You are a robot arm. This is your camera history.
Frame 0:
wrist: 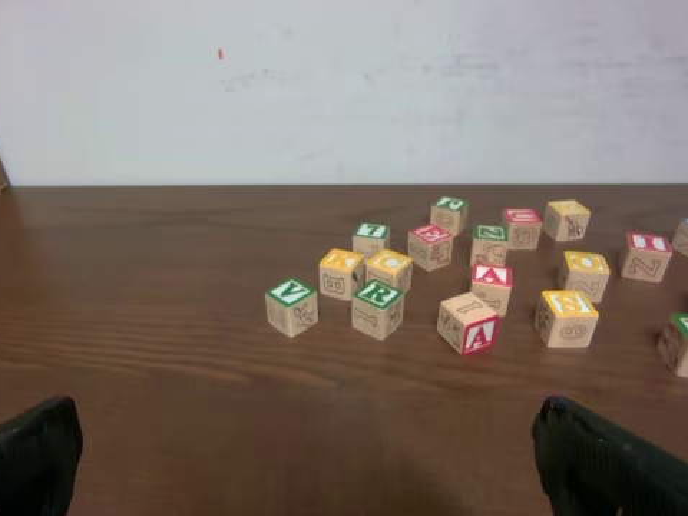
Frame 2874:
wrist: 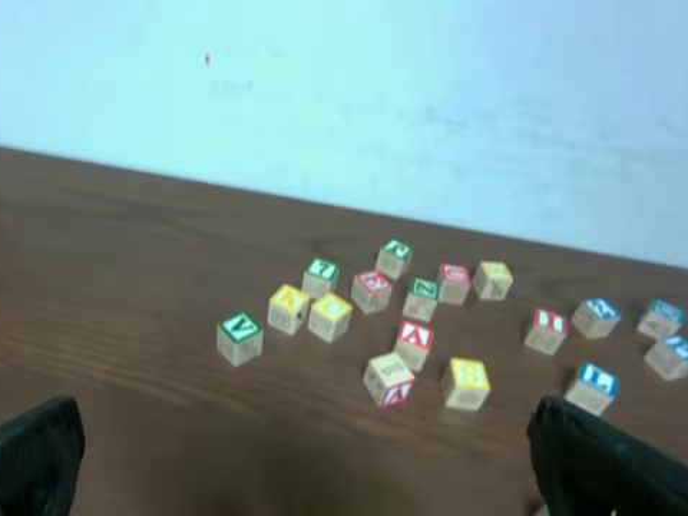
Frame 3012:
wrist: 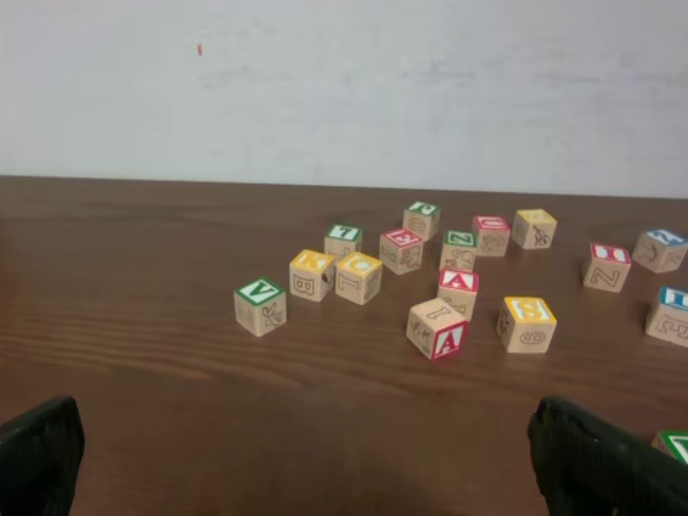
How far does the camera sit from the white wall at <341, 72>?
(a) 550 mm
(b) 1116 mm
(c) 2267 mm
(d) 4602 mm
a
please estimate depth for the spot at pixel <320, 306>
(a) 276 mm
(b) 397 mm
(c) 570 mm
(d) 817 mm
b
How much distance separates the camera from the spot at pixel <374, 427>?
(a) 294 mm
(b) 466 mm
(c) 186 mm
a
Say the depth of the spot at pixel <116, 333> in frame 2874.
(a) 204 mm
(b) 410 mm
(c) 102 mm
b
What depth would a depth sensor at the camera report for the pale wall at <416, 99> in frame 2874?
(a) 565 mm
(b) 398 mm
a
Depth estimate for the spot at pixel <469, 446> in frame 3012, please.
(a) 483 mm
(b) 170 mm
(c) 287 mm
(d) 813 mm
c
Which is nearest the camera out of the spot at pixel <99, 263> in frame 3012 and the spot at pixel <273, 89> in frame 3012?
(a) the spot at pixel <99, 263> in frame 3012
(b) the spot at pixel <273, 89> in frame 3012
a
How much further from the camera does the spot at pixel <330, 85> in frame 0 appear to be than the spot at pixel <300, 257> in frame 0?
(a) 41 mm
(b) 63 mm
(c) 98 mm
c
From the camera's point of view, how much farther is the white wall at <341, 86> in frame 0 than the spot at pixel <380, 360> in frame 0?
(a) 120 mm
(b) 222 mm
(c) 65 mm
b
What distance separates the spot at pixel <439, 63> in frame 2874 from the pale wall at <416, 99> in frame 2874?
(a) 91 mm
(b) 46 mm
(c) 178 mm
b
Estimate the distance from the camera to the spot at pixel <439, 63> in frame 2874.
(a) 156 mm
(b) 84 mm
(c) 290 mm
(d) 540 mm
d
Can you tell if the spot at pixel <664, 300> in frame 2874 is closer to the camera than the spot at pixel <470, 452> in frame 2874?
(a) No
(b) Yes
a
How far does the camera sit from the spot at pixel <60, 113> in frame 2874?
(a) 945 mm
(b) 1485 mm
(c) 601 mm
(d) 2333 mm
c
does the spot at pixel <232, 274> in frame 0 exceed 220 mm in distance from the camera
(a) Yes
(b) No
a
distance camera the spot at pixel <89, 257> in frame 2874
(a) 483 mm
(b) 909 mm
a
